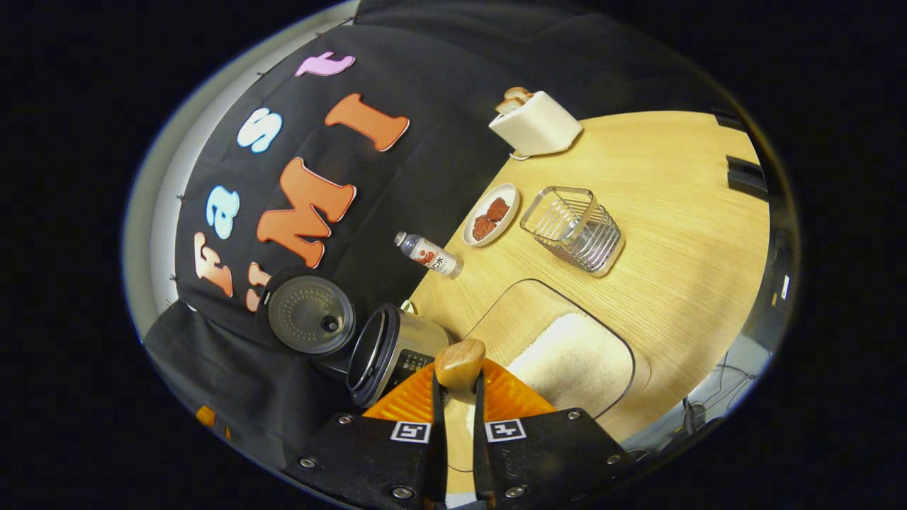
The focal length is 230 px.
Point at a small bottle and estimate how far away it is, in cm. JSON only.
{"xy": [417, 246], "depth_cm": 53.9}
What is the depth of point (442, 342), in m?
0.346
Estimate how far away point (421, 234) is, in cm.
80.2
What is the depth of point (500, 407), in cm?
8.1
